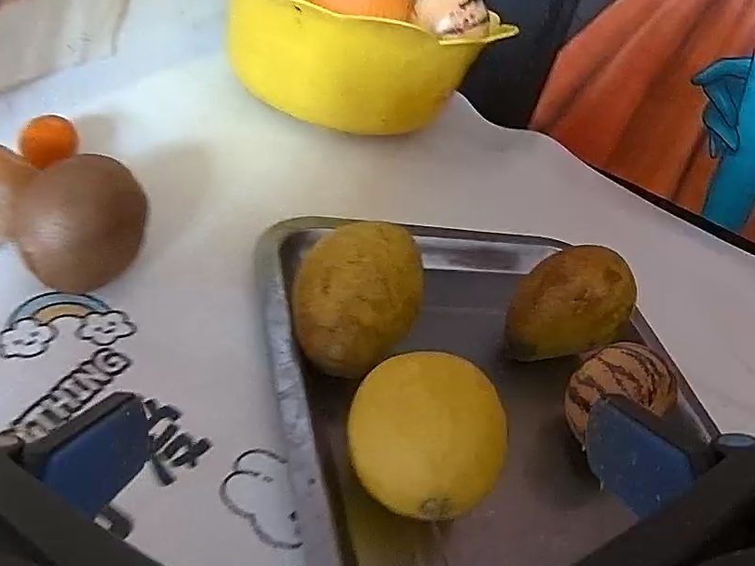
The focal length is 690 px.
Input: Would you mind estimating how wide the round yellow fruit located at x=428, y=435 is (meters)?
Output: The real-world width of the round yellow fruit located at x=428, y=435 is close to 0.055 m.
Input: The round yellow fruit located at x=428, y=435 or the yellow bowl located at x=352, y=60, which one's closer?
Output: Between the yellow bowl located at x=352, y=60 and the round yellow fruit located at x=428, y=435, the one closer to the camera is the round yellow fruit.
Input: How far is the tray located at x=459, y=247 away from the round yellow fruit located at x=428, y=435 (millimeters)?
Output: The straight-line distance between the tray located at x=459, y=247 and the round yellow fruit located at x=428, y=435 is 178 mm.
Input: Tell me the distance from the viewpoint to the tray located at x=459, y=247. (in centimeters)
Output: Looking through the camera, the tray located at x=459, y=247 is about 38.2 cm away.
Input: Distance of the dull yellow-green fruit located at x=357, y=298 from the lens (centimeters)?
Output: The z-distance from the camera to the dull yellow-green fruit located at x=357, y=298 is 27.0 cm.
